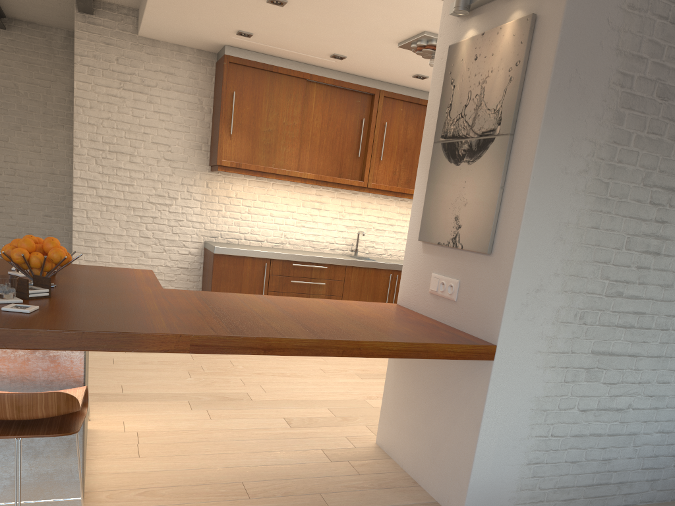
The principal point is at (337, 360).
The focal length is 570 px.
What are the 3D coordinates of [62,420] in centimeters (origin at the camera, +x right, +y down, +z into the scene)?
(-96, 21, 201)

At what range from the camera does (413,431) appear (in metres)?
3.29

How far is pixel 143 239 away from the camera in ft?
20.1

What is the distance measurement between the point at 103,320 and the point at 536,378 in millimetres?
1942

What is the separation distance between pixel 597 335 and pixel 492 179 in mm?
927

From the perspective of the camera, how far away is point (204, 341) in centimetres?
212

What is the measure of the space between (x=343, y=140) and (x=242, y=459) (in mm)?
4232

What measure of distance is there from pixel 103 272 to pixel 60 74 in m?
4.90

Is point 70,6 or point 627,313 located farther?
point 70,6

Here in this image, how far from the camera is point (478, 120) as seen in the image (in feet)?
8.98

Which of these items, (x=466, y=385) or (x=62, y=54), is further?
(x=62, y=54)

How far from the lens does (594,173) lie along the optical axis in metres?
2.55

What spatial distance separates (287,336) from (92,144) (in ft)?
15.0

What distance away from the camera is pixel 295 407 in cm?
419

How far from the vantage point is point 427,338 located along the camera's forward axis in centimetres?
257

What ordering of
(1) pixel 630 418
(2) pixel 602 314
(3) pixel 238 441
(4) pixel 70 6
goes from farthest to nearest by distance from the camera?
1. (4) pixel 70 6
2. (3) pixel 238 441
3. (1) pixel 630 418
4. (2) pixel 602 314

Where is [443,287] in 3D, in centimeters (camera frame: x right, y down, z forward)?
(56, -38, 303)

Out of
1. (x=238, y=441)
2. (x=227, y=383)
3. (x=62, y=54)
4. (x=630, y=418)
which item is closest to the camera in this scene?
(x=630, y=418)

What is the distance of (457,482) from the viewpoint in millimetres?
2882

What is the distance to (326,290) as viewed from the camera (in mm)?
6405

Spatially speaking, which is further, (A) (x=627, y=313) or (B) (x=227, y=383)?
(B) (x=227, y=383)

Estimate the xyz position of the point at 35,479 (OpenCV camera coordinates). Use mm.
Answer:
(-1239, 492, 2356)

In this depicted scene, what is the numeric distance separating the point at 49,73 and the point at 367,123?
3784 millimetres
